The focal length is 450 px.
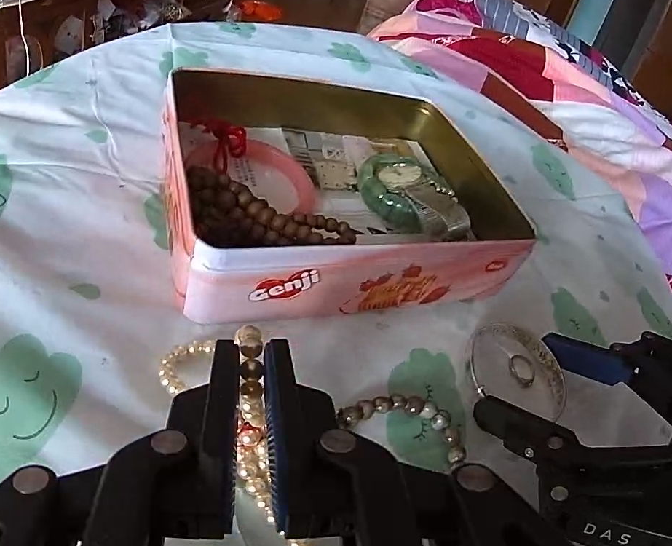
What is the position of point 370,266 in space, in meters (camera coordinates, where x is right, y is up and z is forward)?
(0.015, 0.003, 0.194)

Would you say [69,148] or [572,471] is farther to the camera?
[69,148]

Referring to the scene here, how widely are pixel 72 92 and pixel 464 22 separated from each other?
1.008m

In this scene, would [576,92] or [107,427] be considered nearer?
[107,427]

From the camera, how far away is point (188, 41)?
336mm

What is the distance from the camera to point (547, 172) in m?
0.405

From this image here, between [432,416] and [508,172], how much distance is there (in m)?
0.267

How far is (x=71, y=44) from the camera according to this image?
105.2 centimetres

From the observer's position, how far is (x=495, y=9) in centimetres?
118.9

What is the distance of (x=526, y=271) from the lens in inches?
11.68

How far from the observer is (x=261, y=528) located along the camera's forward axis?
0.135 metres

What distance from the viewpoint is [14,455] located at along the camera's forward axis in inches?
4.28

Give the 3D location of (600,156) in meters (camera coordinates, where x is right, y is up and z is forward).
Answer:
(0.468, 0.183, 0.661)

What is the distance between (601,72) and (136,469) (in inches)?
62.34

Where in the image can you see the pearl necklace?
[251,435]

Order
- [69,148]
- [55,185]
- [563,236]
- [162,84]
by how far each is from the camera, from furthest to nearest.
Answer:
[563,236]
[162,84]
[69,148]
[55,185]

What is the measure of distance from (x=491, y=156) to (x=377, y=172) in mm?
169

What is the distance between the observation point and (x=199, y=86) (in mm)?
248
